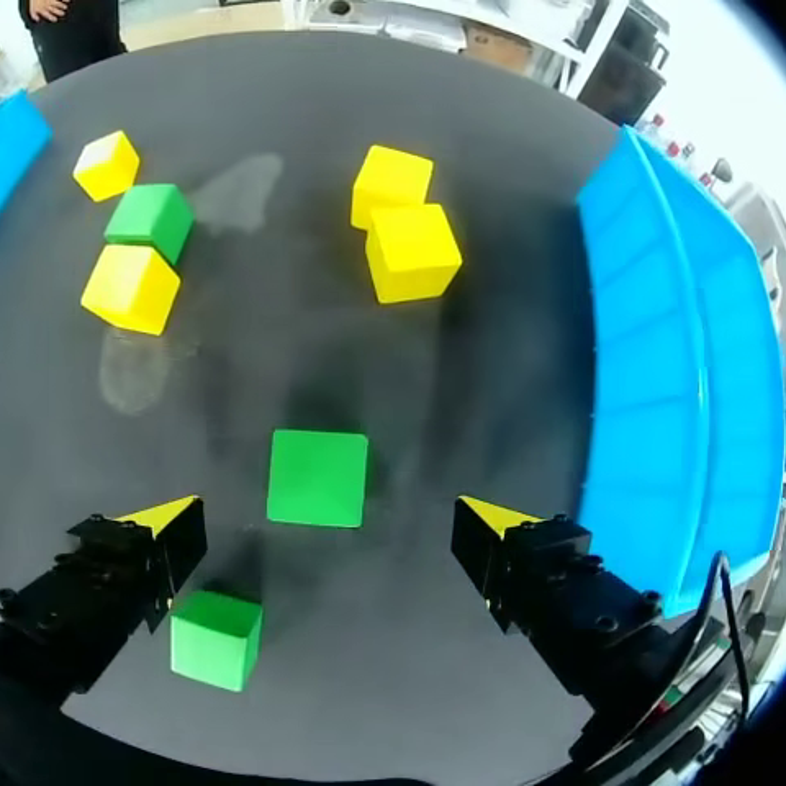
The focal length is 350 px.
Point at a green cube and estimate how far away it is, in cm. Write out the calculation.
Location: (318, 470)
Opposite edges: (271, 475), (364, 482)
Span in the image = √((364 − 271)² + (482 − 475)²) = 93 px
Real span ≈ 2.8 cm
Distance from the camera = focal length × real span / span in the image = 350 × 2.8 / 93 = 10.5 cm
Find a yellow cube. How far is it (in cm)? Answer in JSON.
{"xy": [393, 179], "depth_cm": 12.5}
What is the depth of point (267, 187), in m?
0.16
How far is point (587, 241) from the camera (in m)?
0.15
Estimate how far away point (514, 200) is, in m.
0.16
